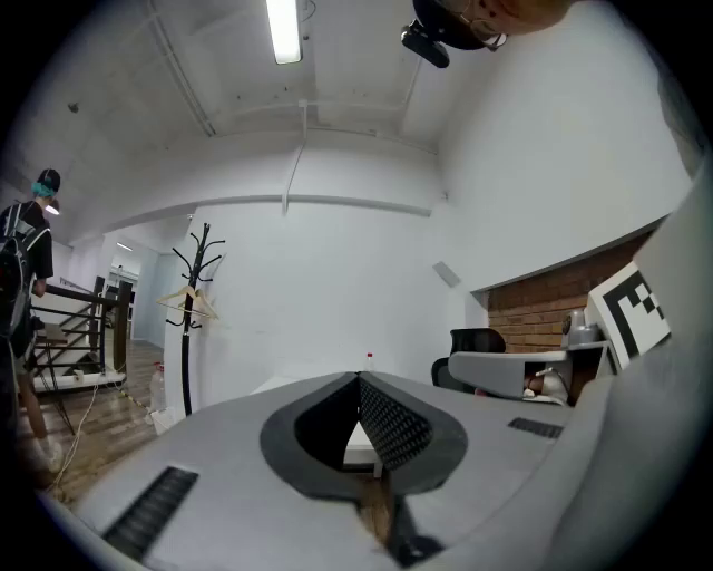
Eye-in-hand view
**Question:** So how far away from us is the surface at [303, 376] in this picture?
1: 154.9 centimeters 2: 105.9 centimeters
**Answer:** 2: 105.9 centimeters

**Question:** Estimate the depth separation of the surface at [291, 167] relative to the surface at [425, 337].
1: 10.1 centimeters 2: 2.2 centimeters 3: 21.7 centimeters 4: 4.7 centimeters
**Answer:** 3: 21.7 centimeters

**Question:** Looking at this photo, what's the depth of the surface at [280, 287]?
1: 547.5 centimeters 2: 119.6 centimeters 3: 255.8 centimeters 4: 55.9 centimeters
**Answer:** 2: 119.6 centimeters

